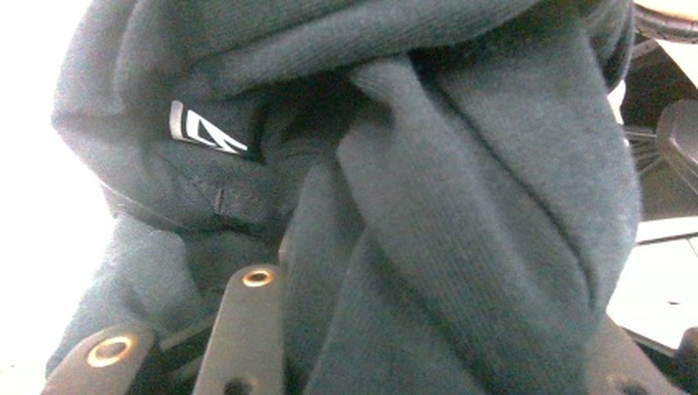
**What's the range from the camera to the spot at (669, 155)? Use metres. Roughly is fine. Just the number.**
0.42

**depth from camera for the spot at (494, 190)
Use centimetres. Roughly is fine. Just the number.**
6

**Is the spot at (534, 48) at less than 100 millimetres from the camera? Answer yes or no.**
Yes.

